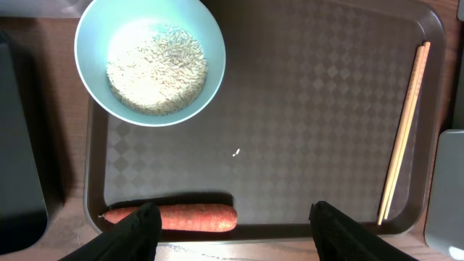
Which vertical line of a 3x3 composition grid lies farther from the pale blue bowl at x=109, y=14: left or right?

Right.

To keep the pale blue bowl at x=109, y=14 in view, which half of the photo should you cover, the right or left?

Right.

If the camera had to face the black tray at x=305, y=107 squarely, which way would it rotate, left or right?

Right.

